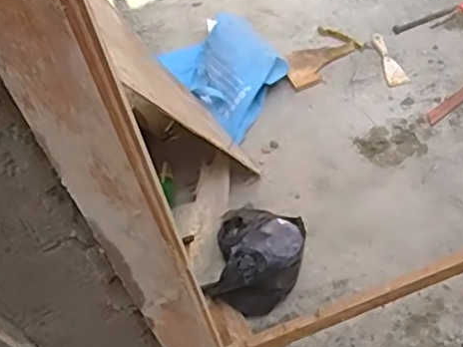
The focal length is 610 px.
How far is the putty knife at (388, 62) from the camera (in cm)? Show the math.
Opposite edges: (372, 35), (403, 84)
True size across the line of sight ≈ 17.8 cm
Apparent size = √((403 - 372)² + (84 - 35)²) = 58 px
Depth = focal length · true size / apparent size = 610 · 17.8 / 58 = 187.2 cm
